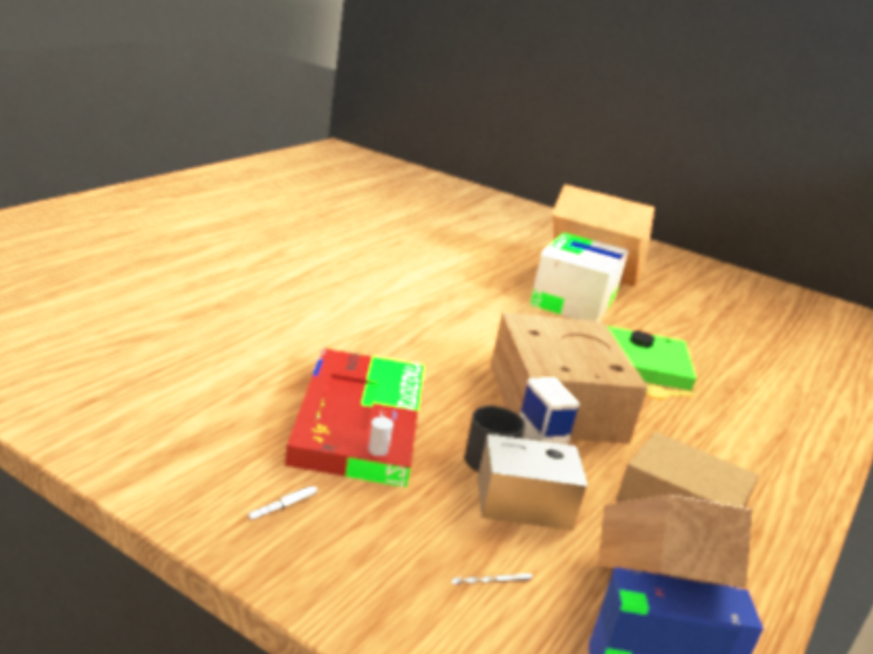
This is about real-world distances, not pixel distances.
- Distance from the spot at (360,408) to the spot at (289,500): 14.7 centimeters
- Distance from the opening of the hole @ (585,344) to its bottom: 0.3 centimeters
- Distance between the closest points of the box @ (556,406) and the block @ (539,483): 2.7 centimeters
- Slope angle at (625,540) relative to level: 90 deg
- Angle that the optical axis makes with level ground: 25 deg
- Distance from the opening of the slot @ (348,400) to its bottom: 0.5 centimeters
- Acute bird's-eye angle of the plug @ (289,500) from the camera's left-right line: 45 deg
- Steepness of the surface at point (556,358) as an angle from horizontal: 2 deg
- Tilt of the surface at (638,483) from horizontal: 89 deg
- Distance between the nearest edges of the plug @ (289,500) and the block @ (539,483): 13.4 centimeters
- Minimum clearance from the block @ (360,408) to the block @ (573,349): 8.2 centimeters
